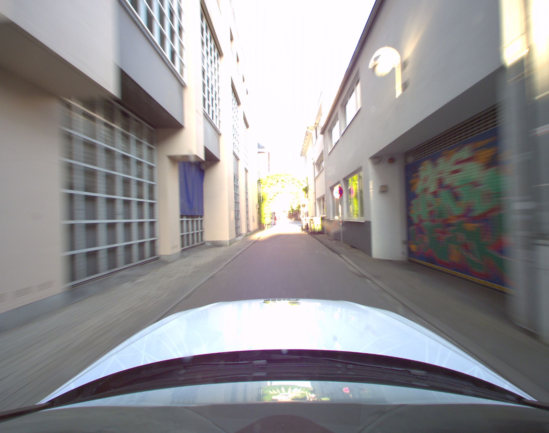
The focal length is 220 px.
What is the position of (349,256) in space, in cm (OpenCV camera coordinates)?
(269, 141, 786)

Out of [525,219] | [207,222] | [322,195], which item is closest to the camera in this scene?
[525,219]

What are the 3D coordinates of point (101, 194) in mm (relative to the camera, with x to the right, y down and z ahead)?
(-4003, -503, 5232)

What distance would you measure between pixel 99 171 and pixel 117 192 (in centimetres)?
94

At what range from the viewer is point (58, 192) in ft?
12.8

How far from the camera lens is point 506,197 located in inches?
114

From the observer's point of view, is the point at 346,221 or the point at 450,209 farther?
the point at 346,221

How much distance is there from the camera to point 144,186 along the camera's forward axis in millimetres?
6948

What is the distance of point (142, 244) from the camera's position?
6.87 metres

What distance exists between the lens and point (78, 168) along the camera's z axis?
4671mm

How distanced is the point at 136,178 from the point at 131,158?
1.90 ft

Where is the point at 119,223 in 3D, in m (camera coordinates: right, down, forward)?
(-3.99, 0.17, 5.81)

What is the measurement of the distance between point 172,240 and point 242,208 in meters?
9.57

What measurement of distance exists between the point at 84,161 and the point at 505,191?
7608mm

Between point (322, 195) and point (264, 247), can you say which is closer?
point (264, 247)

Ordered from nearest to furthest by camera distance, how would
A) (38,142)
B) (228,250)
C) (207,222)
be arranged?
(38,142), (228,250), (207,222)

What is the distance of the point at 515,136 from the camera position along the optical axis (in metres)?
2.66

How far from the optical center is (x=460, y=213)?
473cm

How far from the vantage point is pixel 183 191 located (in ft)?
31.3

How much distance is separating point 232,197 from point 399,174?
8837mm

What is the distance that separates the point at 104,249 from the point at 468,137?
8.29 m

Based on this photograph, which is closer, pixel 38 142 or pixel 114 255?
pixel 38 142

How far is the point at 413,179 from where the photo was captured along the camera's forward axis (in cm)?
645
